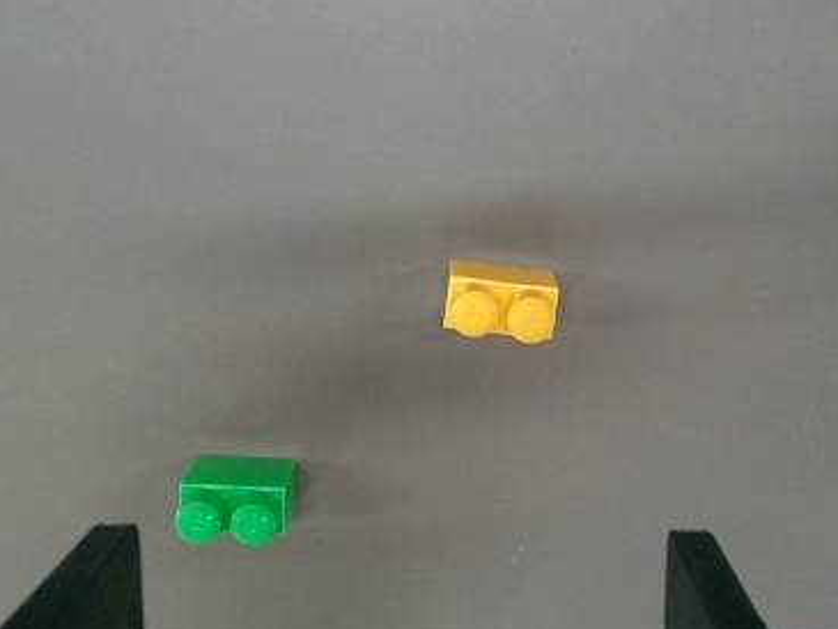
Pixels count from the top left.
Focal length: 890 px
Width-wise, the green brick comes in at 66 millimetres.
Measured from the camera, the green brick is 518 millimetres away.
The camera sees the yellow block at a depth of 491 millimetres.
